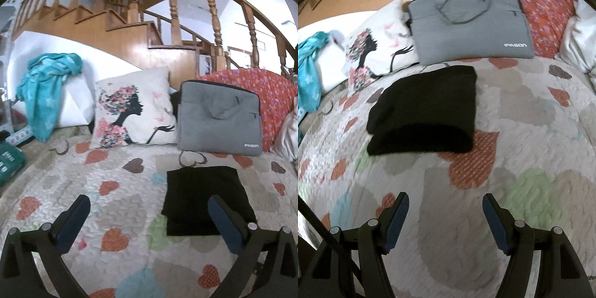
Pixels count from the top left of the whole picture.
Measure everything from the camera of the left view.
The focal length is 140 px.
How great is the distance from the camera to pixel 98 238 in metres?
0.23

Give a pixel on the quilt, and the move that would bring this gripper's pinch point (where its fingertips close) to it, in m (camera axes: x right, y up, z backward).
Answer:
[127, 201], offset (-0.053, -0.090, -0.198)

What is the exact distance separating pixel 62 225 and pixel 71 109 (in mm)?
680

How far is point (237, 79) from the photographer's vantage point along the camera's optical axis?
0.47m

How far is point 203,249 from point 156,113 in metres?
0.47

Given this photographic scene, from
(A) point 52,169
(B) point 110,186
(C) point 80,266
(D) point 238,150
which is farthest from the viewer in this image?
(D) point 238,150

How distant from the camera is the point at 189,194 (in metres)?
0.28

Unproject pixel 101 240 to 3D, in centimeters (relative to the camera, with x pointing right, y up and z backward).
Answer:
(-9.4, -17.8, -22.1)

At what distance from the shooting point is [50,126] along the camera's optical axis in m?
0.55

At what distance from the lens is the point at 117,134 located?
1.755ft

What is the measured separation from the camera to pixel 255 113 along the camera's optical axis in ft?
1.53

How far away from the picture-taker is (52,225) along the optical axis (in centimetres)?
5.9

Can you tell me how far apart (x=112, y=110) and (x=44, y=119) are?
341 millimetres

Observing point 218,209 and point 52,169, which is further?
point 52,169

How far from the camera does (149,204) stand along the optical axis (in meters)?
0.32

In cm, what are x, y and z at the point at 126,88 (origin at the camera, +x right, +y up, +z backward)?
(-9.4, 25.3, -54.6)

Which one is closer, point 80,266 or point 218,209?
point 218,209

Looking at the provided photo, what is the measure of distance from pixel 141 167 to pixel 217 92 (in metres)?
0.41
